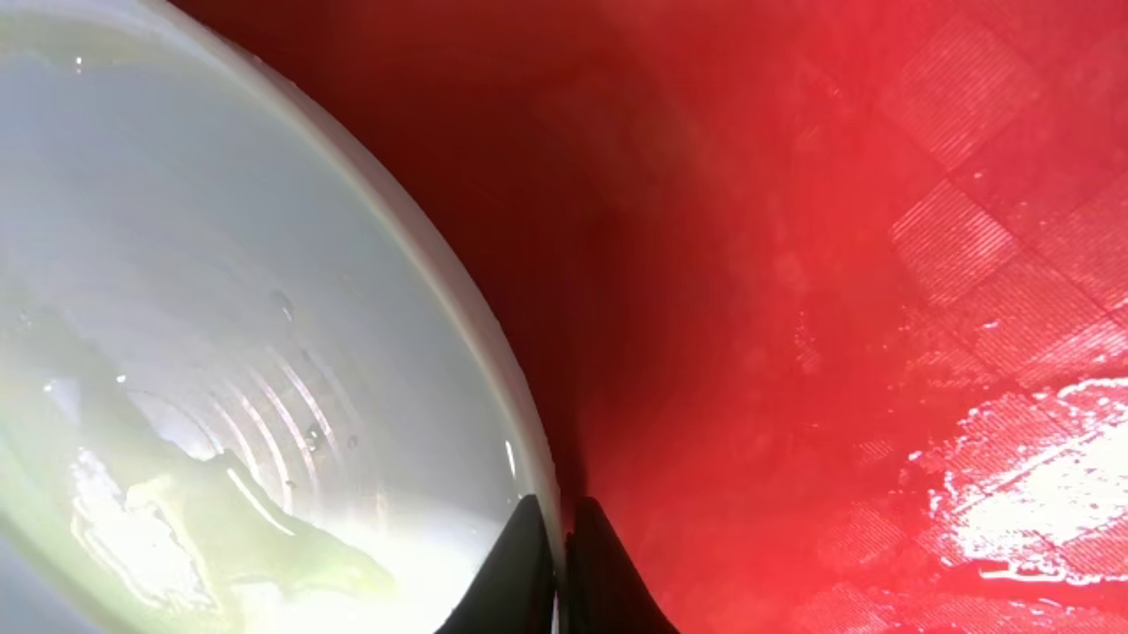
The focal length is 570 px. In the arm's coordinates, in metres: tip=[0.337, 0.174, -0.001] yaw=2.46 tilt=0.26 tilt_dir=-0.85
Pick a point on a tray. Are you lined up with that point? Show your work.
Tray: pixel (1033, 518)
Spot straight below the gripper: (567, 498)
Gap right in the image ≈ 0.066 m
Gap up in the image ≈ 0.012 m, ignoring height (the point only appears below the landing spot because of the viewpoint)
Image right, in the arm's axes = (cos(yaw), sin(yaw)) = (cos(2.46), sin(2.46)) = (-0.777, 0.630)
Image up, in the arm's axes = (-sin(yaw), cos(yaw)) = (-0.630, -0.777)
Move = gap right × image right + gap up × image up = 0.066 × (-0.777, 0.630) + 0.012 × (-0.630, -0.777) = (-0.059, 0.032) m
Goal = tip + move = (0.337, 0.174) + (-0.059, 0.032) = (0.278, 0.206) m
Distance to move = √((-0.059)² + 0.032²) = 0.067 m
Lined up (within 0.02 m)? 0.067 ≥ 0.02, so no
